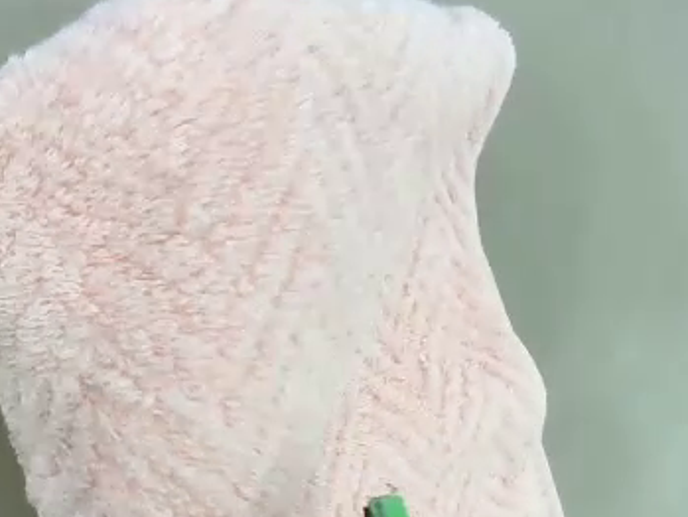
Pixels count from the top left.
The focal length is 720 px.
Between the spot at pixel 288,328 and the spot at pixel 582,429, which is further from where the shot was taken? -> spot at pixel 582,429
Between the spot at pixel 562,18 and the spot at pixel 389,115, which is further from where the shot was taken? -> spot at pixel 562,18
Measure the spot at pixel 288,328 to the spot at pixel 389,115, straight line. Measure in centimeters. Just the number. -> 6.0
